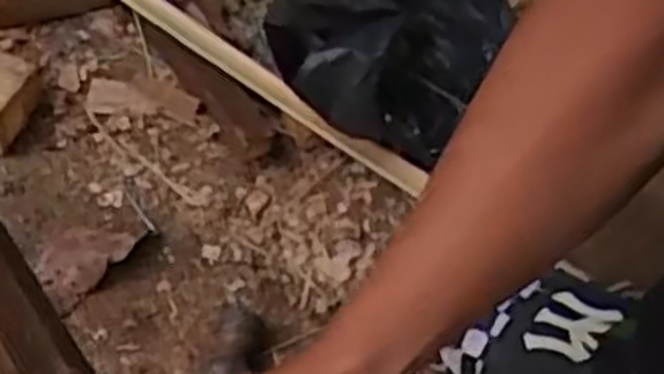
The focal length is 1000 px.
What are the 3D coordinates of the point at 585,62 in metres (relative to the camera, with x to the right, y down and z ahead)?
(0.100, -0.050, 0.420)

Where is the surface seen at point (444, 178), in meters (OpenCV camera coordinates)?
(0.047, -0.004, 0.444)

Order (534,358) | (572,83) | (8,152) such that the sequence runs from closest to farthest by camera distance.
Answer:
(572,83) → (534,358) → (8,152)

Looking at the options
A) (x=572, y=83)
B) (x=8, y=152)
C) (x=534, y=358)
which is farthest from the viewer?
(x=8, y=152)

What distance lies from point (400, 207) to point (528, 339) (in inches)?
5.93

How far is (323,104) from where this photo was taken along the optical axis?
68.0 cm

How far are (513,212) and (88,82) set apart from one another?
431mm

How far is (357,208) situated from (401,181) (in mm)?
37

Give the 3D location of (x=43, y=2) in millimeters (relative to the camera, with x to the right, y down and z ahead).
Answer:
(-227, -145, 765)

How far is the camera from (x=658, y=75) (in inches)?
16.65

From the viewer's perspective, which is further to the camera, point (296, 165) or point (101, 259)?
point (296, 165)

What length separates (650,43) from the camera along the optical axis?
0.416 meters

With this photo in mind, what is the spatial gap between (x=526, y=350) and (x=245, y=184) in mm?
229

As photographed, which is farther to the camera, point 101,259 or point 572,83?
point 101,259

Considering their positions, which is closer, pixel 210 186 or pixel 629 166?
pixel 629 166

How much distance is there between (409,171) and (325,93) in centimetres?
9.4

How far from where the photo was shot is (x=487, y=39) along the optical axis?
29.43 inches

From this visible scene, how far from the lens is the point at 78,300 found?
0.652 m

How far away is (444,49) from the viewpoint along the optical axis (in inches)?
30.02

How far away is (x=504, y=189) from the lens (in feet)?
1.425

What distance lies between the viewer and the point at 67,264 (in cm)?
66.0

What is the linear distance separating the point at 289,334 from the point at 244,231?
0.284ft

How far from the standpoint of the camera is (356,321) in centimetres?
44.1
